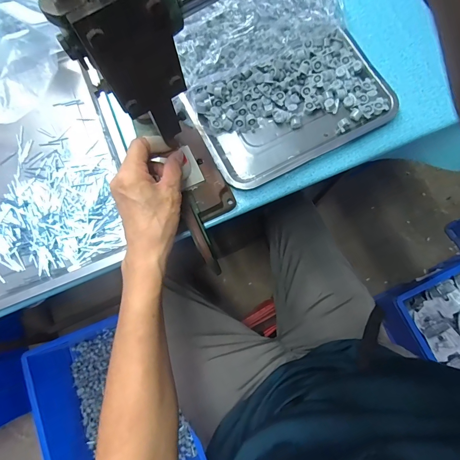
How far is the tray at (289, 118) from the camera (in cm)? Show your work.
Edge pixels: (206, 147), (374, 66)
True size ~ 28.1 cm
Size in pixels = sqrt((374 - 206)**2 + (147 - 66)**2) = 187 px
Focal length ~ 310 px
Distance = focal length * true size / size in pixels = 310 * 28.1 / 187 = 46.6 cm
